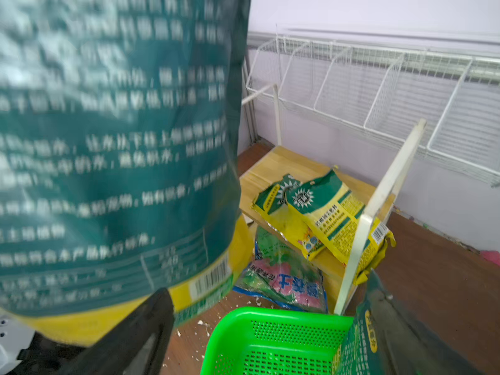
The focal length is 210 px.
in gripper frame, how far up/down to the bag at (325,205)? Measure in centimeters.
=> Down 8.8 cm.
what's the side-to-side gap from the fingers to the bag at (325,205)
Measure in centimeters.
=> Right 8.5 cm.
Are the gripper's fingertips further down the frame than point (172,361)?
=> No.
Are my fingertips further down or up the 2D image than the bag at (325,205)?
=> Down.
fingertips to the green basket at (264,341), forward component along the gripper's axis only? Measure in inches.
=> About 7.3 in.
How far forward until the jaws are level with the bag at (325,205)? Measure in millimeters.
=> About 216 mm.
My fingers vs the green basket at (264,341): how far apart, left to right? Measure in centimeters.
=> Left 1.2 cm.
